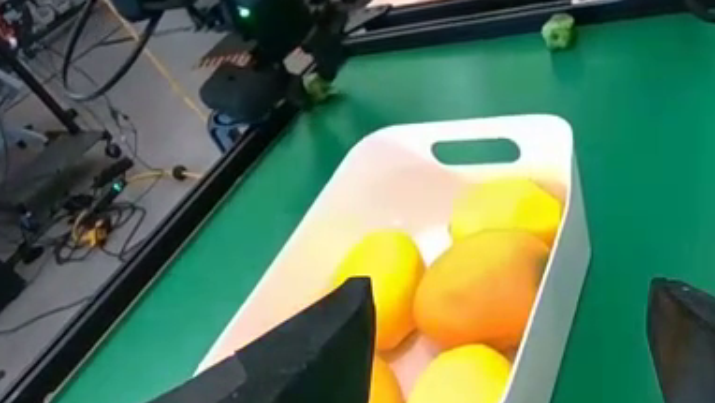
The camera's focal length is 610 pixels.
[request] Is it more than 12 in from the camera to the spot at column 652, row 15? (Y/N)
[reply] Y.
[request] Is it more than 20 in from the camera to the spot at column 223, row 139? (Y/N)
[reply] Y.
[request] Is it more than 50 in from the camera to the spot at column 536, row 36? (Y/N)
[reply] N.
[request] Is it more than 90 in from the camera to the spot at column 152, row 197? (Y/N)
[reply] Y.
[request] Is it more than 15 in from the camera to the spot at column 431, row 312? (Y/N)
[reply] N.
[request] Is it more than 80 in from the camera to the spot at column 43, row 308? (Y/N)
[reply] Y.
